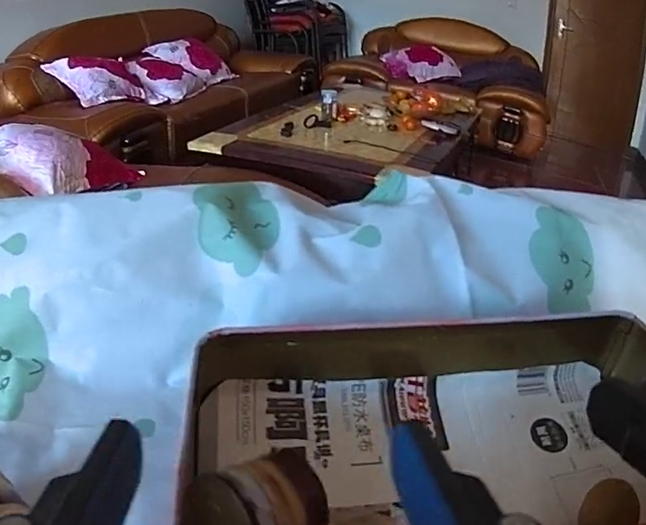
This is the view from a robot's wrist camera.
closer one (pixel (418, 309), pixel (597, 94)): pixel (418, 309)
true distance pixel (145, 90) to the small jar at pixel (258, 517) (centimeters): 243.5
metal tray (x, y): (196, 397)
